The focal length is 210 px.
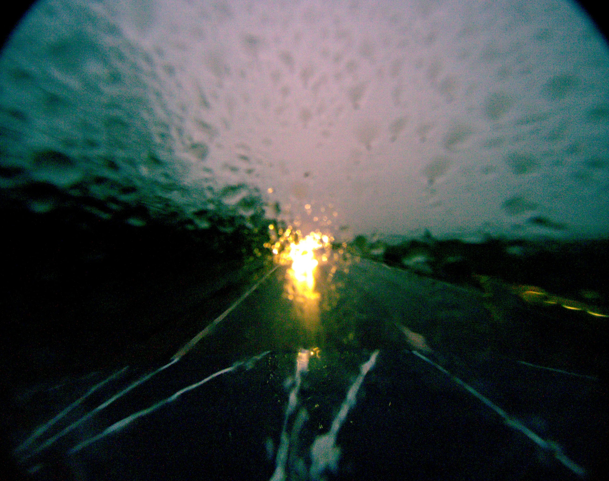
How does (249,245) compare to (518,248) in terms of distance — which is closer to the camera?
(249,245)

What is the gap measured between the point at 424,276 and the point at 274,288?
24.9 feet

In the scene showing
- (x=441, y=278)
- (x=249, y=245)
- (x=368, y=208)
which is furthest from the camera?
(x=249, y=245)

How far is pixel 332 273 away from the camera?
10757 mm

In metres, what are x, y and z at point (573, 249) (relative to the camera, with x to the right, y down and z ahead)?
(44.77, 1.11, 35.71)

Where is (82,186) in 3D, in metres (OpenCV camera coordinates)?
(-7.34, -1.84, 7.02)

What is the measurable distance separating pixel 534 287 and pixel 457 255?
2246 centimetres

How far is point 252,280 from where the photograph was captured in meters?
9.84

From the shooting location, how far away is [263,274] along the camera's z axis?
1191cm

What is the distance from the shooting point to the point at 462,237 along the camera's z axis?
2.08m

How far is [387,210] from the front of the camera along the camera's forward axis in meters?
2.28

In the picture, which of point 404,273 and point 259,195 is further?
point 259,195

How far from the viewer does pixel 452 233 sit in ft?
7.38

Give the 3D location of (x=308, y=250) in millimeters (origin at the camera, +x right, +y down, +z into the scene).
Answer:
(373, 1002, 29639)

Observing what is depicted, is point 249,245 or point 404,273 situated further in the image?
point 249,245

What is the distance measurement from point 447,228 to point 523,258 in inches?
1299

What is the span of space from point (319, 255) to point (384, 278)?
1496 cm

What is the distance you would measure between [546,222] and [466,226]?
544mm

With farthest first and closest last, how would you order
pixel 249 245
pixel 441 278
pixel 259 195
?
pixel 259 195, pixel 249 245, pixel 441 278

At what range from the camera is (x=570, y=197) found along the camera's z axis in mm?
1498

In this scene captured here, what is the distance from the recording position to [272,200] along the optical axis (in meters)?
39.8

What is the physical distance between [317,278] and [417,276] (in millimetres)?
5097

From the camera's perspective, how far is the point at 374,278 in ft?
30.9
